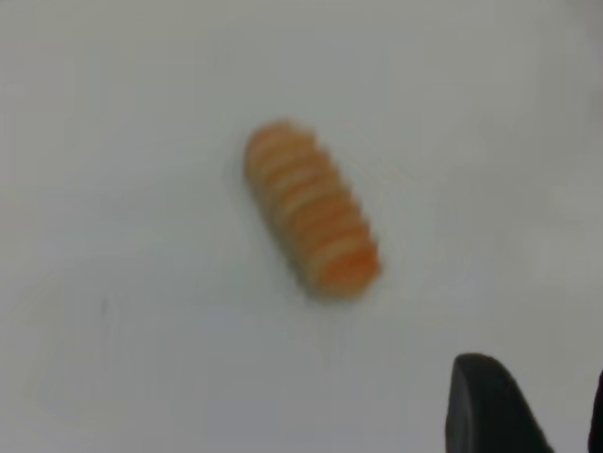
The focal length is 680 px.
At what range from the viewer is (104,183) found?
0.534 meters

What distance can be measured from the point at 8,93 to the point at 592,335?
490mm

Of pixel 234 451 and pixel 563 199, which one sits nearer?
pixel 234 451

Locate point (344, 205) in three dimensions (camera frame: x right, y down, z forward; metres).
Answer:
(0.029, -0.014, 0.466)

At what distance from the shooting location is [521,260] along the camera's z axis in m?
0.509

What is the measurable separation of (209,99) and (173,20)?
3.68 inches

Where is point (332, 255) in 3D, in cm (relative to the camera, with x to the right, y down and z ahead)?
(2.0, 1.9, 44.8)

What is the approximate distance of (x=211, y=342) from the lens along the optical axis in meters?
0.475

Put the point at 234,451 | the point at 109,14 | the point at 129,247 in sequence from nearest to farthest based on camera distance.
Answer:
the point at 234,451 < the point at 129,247 < the point at 109,14

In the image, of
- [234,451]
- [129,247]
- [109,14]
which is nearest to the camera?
[234,451]

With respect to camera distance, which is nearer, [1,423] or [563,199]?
[1,423]

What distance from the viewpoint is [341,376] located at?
465 millimetres

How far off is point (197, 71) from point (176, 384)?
27.0 cm

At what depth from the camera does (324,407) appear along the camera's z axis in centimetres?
45.5

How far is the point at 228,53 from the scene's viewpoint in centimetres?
59.7

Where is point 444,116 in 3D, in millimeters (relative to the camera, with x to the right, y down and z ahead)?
(117, -90, 569)

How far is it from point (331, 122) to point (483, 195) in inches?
5.29

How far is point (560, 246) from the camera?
0.515m

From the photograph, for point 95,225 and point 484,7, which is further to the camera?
point 484,7

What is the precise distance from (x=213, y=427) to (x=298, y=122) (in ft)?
0.828

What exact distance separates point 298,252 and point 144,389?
0.457 ft

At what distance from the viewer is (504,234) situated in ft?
1.701

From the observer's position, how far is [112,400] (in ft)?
1.493
